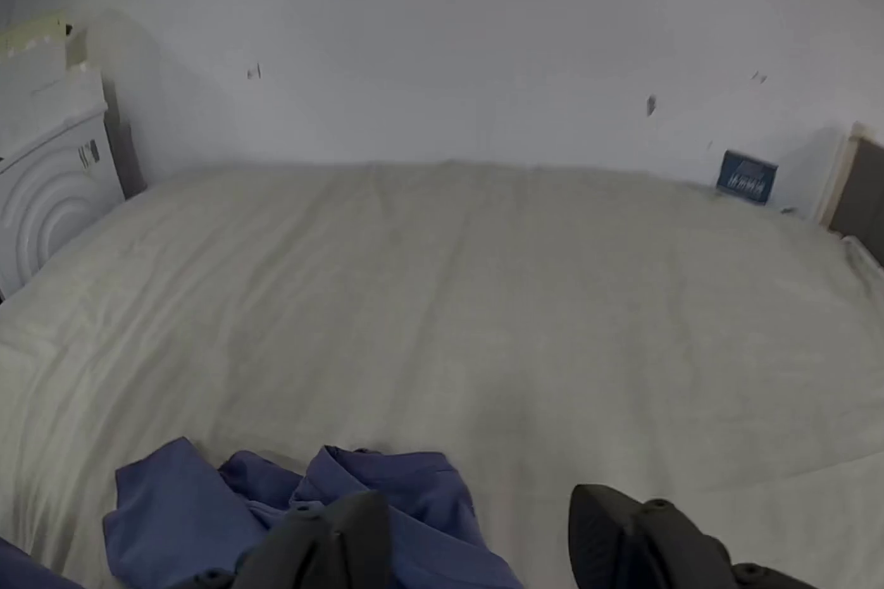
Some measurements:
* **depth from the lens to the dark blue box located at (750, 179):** 72.1 cm
